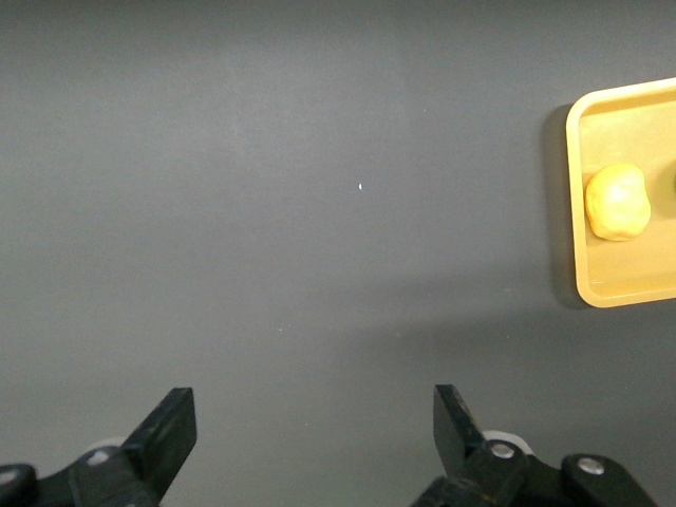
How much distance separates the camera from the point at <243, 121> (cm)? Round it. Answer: The depth is 51 centimeters.
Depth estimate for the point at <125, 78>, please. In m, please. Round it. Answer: Close to 0.51 meters.
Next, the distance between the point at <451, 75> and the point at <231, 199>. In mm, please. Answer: I'd say 313 millimeters.
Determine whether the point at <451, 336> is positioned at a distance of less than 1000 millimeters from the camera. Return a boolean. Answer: True
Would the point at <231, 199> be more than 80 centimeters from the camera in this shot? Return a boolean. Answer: False
